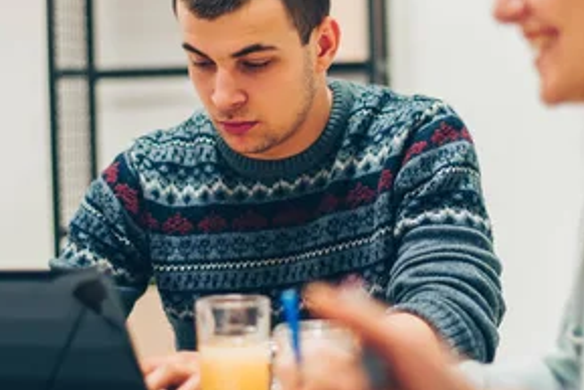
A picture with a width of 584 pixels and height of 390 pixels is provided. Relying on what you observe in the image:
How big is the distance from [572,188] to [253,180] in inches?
58.1

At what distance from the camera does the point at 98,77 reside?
3.06 m

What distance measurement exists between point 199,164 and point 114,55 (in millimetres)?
1410

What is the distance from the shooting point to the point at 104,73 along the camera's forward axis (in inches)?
120

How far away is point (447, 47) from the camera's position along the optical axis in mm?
3034

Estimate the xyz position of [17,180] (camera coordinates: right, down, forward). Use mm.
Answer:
(-758, -40, 3239)

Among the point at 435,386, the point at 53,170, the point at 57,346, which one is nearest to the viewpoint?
the point at 435,386

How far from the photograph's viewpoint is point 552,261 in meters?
3.03

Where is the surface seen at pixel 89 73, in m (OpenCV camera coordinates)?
(-0.53, -0.32, 3.04)

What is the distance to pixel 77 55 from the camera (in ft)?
10.2

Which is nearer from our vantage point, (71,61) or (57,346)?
(57,346)

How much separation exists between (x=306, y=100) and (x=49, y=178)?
166cm

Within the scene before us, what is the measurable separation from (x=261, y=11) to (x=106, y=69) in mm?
1537

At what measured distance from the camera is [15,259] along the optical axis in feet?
10.7

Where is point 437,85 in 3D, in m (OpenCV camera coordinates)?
(0.38, -0.29, 3.04)

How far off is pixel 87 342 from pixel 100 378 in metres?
0.05

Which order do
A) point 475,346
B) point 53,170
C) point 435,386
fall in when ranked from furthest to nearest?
1. point 53,170
2. point 475,346
3. point 435,386

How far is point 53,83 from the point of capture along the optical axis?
2868mm

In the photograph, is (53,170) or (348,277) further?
(53,170)

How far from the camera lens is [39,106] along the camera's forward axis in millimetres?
3220

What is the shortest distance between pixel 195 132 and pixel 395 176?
1.11 ft

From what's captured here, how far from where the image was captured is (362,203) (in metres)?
1.72

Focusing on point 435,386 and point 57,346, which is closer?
point 435,386
